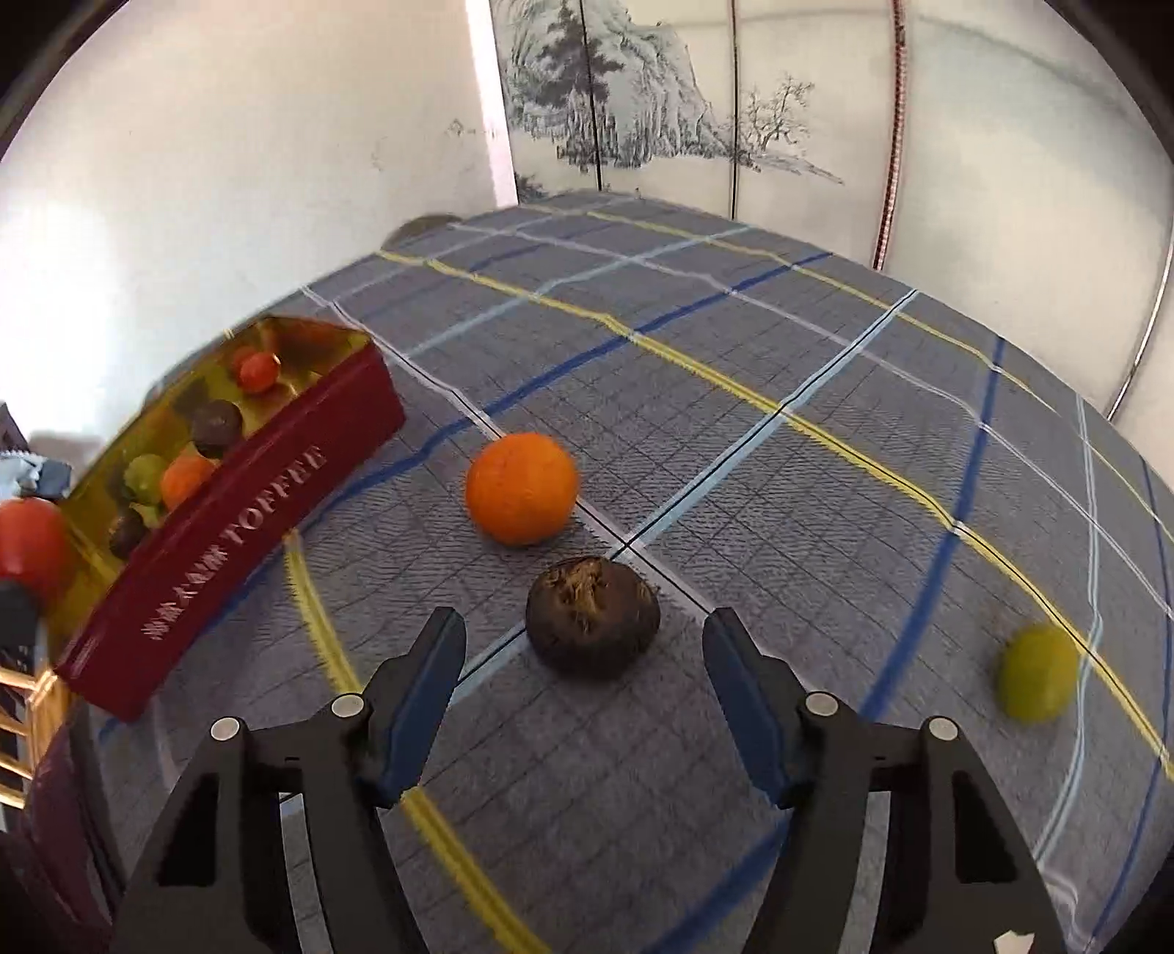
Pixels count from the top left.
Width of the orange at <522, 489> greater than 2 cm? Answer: Yes
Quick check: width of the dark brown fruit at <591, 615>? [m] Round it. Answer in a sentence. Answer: The dark brown fruit at <591, 615> is roughly 0.04 m across.
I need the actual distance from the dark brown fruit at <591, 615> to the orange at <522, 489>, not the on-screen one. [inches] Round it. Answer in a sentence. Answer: The dark brown fruit at <591, 615> and the orange at <522, 489> are 2 in apart.
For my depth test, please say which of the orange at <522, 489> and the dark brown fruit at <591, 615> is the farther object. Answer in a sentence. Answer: Of the orange at <522, 489> and the dark brown fruit at <591, 615>, the one farther from the camera is the orange.
